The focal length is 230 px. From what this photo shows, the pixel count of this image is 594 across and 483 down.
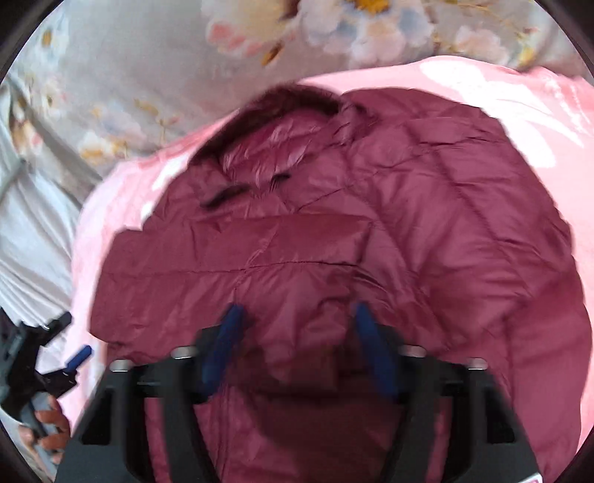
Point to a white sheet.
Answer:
(30, 230)

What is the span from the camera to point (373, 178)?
0.170 meters

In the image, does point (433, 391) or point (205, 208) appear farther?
point (205, 208)

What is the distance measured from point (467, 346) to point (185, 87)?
0.527m

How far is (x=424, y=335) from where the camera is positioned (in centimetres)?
10.6

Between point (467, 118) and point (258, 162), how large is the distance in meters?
0.237

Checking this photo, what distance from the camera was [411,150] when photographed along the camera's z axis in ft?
0.504

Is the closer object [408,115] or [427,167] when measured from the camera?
[427,167]

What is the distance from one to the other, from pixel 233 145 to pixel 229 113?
7.32 inches

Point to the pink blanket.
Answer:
(483, 78)

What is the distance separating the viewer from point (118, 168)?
18.93 inches

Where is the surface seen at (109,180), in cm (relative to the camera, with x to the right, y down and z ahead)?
(-54.3, -19.5, 47.3)

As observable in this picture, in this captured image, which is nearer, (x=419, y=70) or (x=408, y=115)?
(x=408, y=115)

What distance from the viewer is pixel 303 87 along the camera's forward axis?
212 mm

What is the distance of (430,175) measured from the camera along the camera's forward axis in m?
0.144

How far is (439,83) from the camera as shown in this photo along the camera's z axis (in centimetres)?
23.2

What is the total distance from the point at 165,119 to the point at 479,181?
56.3 cm

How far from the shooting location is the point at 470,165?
12.5cm

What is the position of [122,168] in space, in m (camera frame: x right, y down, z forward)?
(-0.497, -0.226, 0.479)
